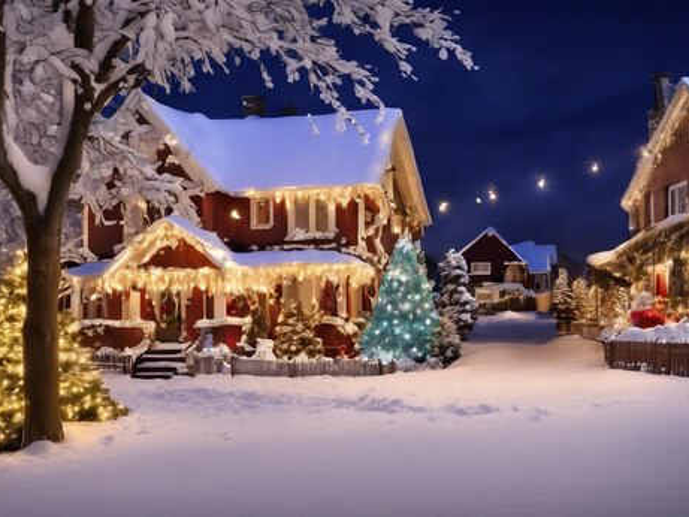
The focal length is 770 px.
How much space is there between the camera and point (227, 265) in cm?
2682

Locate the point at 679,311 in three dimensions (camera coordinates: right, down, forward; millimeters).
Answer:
(11558, 1837, 27523)

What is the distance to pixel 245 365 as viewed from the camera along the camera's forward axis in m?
24.0

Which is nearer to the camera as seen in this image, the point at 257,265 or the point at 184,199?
the point at 184,199

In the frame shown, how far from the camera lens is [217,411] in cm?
1554

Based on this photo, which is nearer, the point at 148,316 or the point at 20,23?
the point at 20,23

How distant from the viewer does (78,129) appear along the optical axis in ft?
37.4

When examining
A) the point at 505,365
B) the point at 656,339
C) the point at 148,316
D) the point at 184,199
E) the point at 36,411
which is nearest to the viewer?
the point at 36,411

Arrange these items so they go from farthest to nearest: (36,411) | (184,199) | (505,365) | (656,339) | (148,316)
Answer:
1. (148,316)
2. (505,365)
3. (656,339)
4. (184,199)
5. (36,411)

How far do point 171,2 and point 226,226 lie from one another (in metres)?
19.6

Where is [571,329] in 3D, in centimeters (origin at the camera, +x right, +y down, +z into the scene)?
(1109, 348, 3859)

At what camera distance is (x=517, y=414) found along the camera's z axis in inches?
533

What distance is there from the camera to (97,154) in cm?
1480

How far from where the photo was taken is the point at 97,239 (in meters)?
30.9

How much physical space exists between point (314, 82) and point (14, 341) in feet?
21.9

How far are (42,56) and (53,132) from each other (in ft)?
14.1

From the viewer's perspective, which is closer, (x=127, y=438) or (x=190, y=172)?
(x=127, y=438)

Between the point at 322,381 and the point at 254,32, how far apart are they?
1299 cm

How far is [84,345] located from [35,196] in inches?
734

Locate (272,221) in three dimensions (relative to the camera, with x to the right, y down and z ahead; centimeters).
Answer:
(-283, -144, 3038)

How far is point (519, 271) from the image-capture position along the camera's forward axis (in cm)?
7960

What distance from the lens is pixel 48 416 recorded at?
36.7 feet

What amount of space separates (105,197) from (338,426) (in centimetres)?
876
